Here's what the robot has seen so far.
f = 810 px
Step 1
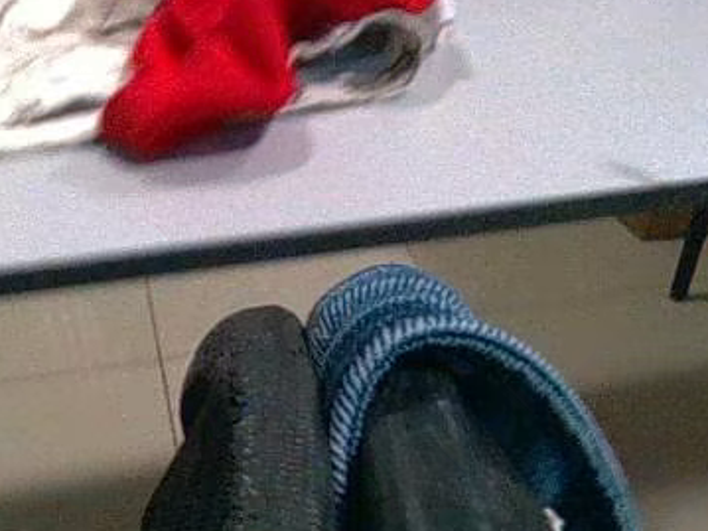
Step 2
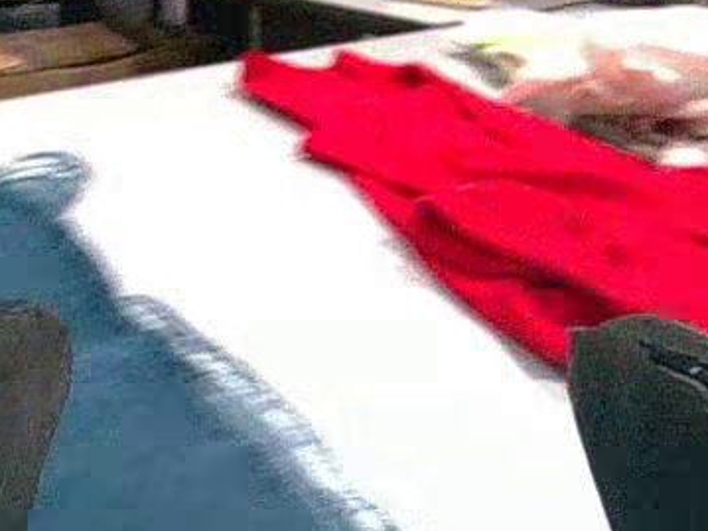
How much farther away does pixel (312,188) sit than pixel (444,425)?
177 millimetres

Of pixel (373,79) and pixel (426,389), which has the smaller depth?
Pixel (426,389)

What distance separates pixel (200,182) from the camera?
442 millimetres

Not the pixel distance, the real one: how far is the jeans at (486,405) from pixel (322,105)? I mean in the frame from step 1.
413 millimetres

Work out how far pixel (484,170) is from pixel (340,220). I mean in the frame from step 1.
90 millimetres

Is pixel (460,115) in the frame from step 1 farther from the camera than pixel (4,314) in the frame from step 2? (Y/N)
Y

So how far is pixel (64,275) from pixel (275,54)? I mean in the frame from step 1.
170 millimetres

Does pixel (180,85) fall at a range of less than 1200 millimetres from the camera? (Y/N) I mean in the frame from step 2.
Y

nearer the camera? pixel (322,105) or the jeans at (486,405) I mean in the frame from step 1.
The jeans at (486,405)

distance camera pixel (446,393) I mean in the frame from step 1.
75 millimetres

